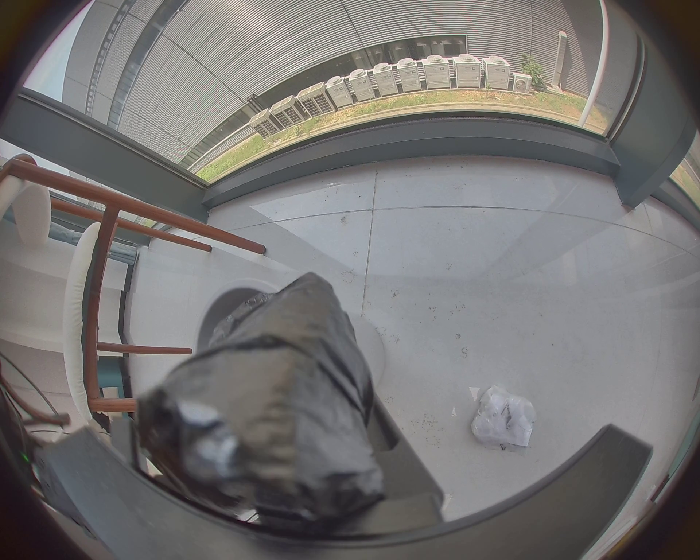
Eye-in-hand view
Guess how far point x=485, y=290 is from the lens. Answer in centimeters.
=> Around 28.6 cm.
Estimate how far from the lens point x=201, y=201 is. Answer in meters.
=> Around 0.670 m.
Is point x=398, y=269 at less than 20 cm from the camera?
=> No.
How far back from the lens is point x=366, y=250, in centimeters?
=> About 38.7 cm from the camera.
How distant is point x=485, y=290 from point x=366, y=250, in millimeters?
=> It's about 239 mm.
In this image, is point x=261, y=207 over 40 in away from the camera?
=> No.
